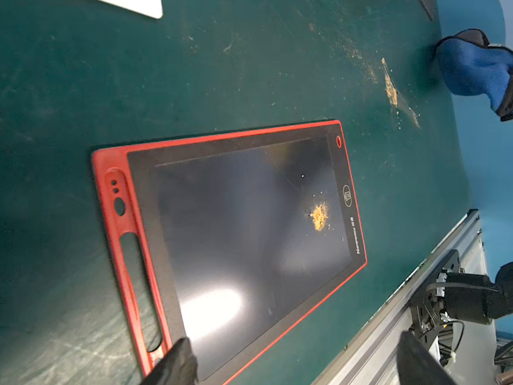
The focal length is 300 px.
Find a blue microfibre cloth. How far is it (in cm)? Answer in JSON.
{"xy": [475, 68], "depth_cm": 48.0}
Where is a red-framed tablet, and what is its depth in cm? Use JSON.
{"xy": [236, 208], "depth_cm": 20.5}
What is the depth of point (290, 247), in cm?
23.9
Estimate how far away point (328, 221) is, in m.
0.278
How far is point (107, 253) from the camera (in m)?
0.148
